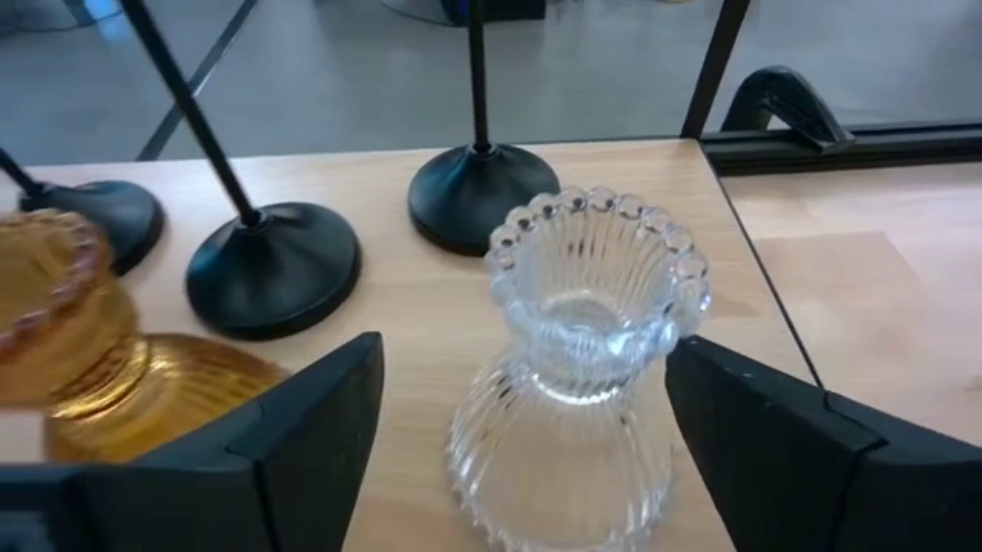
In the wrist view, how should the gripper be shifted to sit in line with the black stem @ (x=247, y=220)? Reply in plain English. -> Needs 10.1 centimeters left and 0.9 centimeters up to point at the black stem @ (x=247, y=220).
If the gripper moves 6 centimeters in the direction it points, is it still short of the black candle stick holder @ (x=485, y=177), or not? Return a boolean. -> True
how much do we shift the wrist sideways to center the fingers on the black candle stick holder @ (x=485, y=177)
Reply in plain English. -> 1.1 centimeters left to line up with the black candle stick holder @ (x=485, y=177).
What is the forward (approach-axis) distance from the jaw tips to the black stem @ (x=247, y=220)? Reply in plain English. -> I'd say 8.8 centimeters.
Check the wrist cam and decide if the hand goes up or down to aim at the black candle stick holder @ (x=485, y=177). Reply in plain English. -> Needs to go up.
